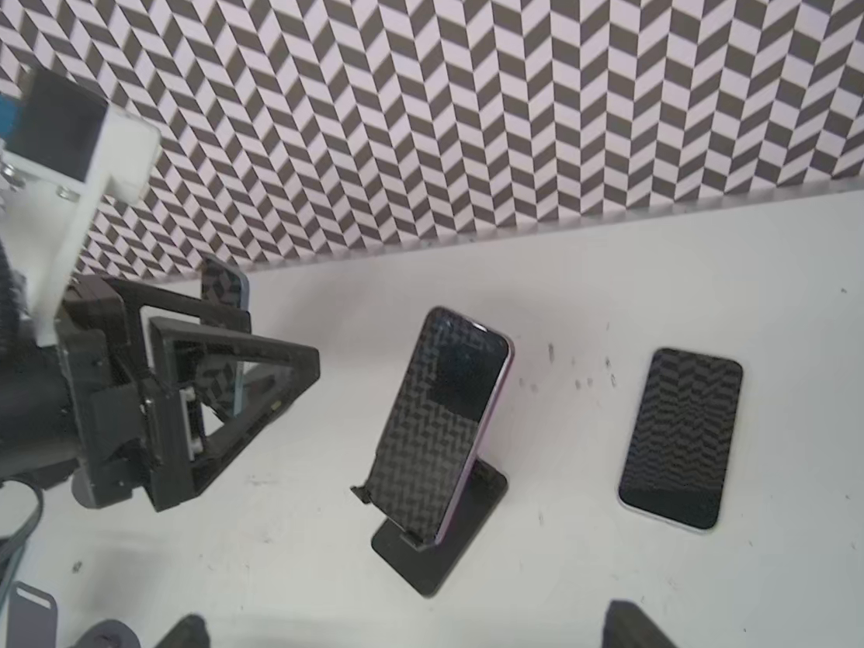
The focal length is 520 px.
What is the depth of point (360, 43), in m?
0.476
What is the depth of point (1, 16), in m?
0.506
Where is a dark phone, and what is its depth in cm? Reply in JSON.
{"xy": [690, 396], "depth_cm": 44.4}
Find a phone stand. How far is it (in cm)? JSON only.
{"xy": [421, 565], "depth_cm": 42.4}
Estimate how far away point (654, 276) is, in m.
0.533
